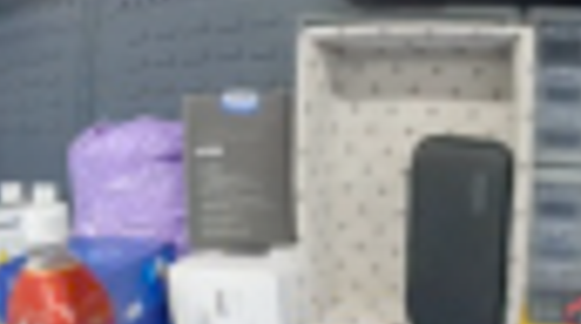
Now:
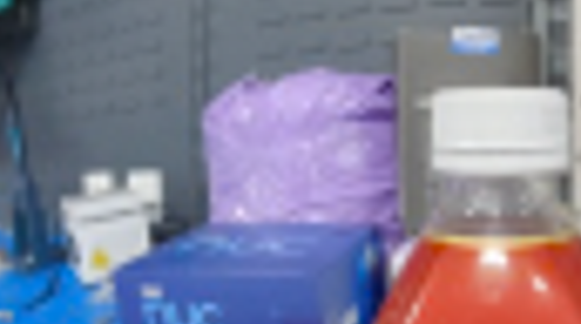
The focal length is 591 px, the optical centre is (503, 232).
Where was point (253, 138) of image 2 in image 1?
[96, 171]
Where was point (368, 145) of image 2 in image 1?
[171, 180]
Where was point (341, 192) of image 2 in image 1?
[153, 215]
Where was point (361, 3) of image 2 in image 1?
[201, 52]
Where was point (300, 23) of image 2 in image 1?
[157, 67]
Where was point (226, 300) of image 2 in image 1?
hidden
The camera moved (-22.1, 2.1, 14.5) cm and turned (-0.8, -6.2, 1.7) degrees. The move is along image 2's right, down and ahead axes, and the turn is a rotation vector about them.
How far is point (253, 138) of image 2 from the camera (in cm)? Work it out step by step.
In image 1: (96, 171)
Lens distortion: too large to triangulate
Depth by eye ≈ 56.7 cm
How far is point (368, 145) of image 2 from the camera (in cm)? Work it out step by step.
In image 1: (171, 180)
Lens distortion: too large to triangulate
Depth by eye ≈ 57.1 cm
